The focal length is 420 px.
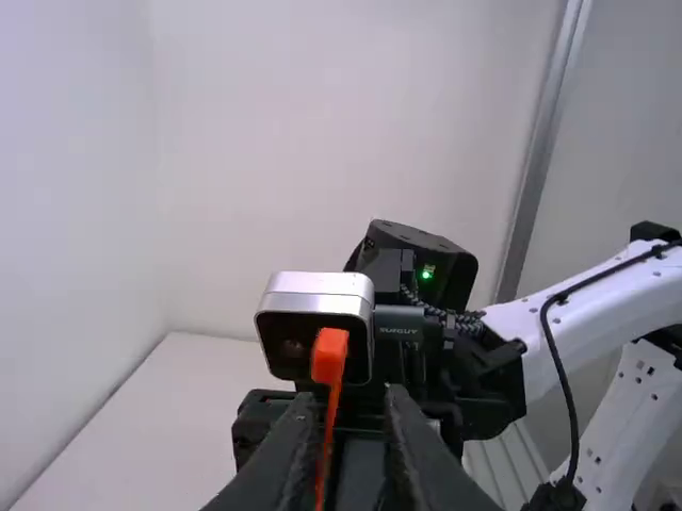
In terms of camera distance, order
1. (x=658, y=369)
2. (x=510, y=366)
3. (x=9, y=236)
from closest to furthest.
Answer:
(x=510, y=366)
(x=658, y=369)
(x=9, y=236)

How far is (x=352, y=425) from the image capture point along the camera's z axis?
6.85 inches

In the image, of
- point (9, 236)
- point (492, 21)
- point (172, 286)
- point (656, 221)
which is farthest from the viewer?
point (172, 286)

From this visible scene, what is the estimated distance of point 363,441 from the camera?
0.162 meters

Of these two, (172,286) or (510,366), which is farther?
(172,286)

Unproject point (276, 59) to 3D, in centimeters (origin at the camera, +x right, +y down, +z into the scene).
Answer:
(-14.7, -40.2, 82.8)

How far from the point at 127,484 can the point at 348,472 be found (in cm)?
63.0

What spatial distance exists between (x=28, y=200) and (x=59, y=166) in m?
0.077

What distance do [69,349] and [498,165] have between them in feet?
2.864

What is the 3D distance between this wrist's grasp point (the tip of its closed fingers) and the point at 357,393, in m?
0.099

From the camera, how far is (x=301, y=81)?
840mm

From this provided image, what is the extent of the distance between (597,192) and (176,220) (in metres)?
0.908

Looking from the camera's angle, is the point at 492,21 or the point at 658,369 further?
the point at 492,21

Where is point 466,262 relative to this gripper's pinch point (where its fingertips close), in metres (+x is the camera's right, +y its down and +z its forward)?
(0.071, -0.033, 0.162)

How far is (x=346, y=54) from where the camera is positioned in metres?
0.820

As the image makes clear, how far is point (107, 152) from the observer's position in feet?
2.395

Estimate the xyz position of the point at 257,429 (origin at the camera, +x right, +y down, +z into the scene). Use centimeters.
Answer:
(-3.9, 7.2, 17.5)

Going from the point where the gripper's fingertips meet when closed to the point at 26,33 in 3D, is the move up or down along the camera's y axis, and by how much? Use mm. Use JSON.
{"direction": "up", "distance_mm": 330}

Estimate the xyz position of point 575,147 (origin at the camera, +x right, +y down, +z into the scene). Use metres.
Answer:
(0.448, -0.223, 0.820)

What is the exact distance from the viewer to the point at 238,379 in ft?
2.908

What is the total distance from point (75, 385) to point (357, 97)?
74.2cm

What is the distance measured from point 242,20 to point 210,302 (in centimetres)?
62.3

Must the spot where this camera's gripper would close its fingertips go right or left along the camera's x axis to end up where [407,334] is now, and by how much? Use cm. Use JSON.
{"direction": "right", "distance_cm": 2.2}

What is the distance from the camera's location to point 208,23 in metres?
0.814

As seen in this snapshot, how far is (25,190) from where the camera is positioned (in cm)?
55.9

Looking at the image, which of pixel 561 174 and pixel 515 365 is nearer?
pixel 515 365

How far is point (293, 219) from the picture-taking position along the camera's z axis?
36.79 inches
